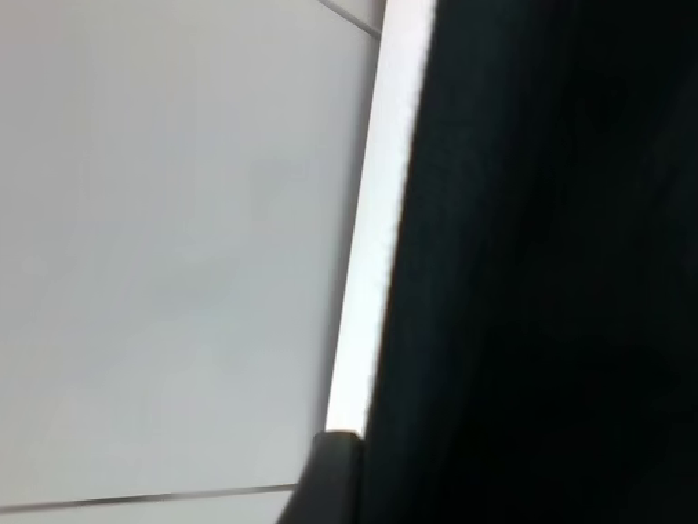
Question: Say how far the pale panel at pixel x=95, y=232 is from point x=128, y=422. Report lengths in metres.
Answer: 0.14 m

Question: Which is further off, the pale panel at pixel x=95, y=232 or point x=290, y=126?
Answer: point x=290, y=126

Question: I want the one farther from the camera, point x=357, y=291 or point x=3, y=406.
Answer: point x=357, y=291

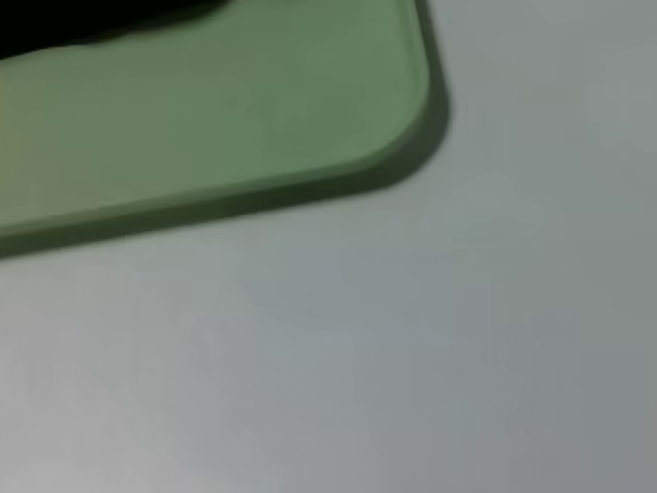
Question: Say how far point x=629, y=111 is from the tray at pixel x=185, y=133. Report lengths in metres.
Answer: 0.15 m

